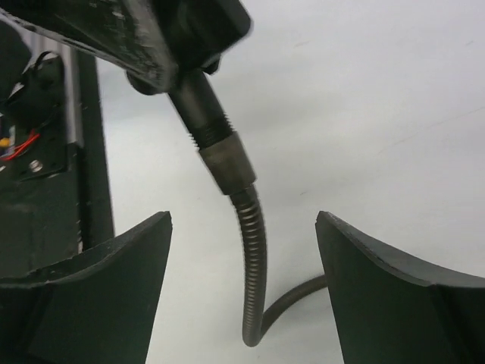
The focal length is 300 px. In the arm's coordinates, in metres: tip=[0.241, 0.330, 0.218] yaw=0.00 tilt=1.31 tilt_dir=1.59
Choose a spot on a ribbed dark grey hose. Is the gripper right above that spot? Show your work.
Ribbed dark grey hose: at (254, 266)
Going straight down, the gripper lands at: (244, 221)
Offset right in the image ≈ 0.004 m
Offset up in the image ≈ -0.019 m
Image right, in the arm's axes = (cos(yaw), sin(yaw)) = (cos(0.00), sin(0.00)) = (1.000, 0.000)
Image up, in the arm's axes = (-sin(yaw), cos(yaw)) = (0.000, 1.000)
Move = offset right × image right + offset up × image up = 0.004 × (1.000, 0.000) + (-0.019) × (0.000, 1.000) = (0.004, -0.019) m
Target = tip + move = (0.241, 0.330) + (0.004, -0.019) = (0.245, 0.311) m
Length of the move = √(0.004² + (-0.019)²) = 0.019 m
Lined up (within 0.02 m)? 0.019 < 0.02, so yes
